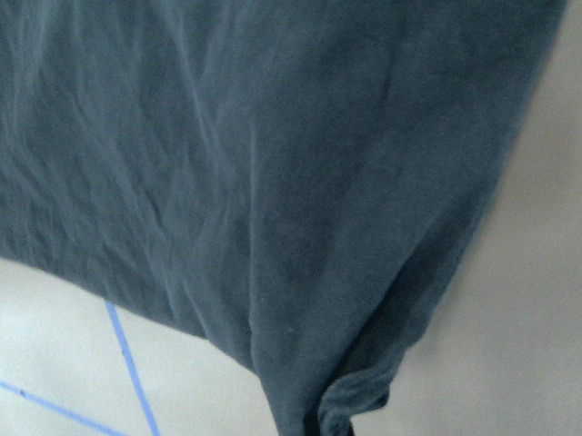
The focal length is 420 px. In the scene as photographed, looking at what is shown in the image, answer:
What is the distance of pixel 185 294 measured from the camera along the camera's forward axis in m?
0.236

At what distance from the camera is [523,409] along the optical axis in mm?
161

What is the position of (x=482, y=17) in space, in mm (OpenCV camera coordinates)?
(56, -59, 124)

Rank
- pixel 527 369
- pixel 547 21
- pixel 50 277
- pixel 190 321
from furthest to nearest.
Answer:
pixel 50 277
pixel 190 321
pixel 527 369
pixel 547 21

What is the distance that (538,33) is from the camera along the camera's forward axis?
120 millimetres

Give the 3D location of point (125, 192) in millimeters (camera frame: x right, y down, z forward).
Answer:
(-97, -14, 244)

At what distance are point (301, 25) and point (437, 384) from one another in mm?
152

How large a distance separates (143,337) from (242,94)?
0.651 feet

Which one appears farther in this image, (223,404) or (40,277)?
(40,277)

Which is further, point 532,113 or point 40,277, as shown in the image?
point 40,277

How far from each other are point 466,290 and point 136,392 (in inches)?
10.57

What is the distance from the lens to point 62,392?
399 millimetres

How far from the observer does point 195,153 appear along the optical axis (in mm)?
205

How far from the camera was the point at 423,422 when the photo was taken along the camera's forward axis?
0.616 ft

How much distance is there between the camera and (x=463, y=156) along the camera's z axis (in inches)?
5.37

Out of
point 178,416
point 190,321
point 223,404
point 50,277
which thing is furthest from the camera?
point 50,277

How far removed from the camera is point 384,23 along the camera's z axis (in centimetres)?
13.4

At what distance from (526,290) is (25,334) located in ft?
1.401

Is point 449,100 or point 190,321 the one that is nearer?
point 449,100

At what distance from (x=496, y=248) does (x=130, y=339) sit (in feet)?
0.827

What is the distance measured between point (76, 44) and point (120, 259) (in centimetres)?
12.9

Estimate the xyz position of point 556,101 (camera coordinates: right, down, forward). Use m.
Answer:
(0.077, -0.034, 0.123)

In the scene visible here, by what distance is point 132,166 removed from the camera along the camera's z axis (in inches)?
9.17
